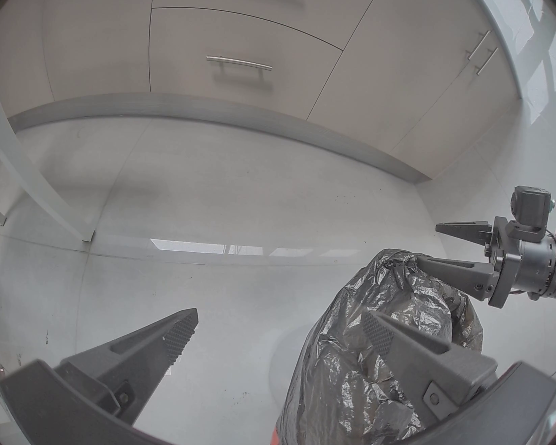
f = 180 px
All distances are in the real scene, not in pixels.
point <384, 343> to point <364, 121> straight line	24.4 inches
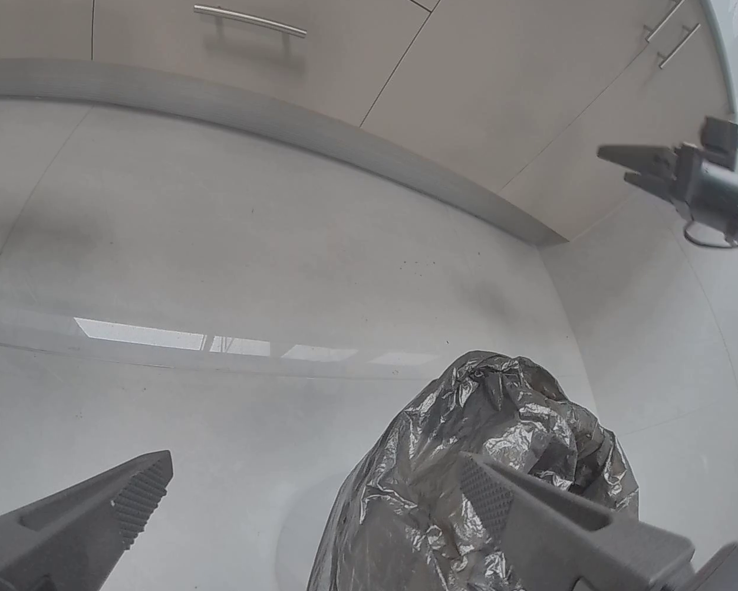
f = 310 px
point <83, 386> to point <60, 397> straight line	1.0 inches
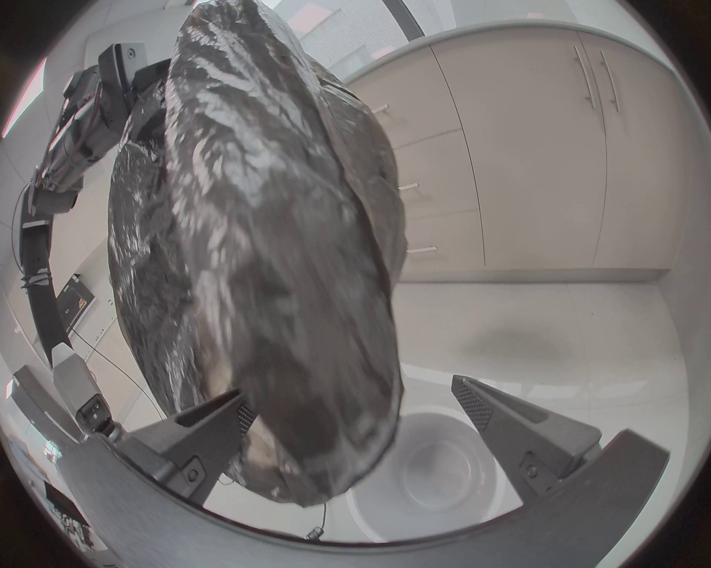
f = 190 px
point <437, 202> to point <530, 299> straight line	18.5 inches
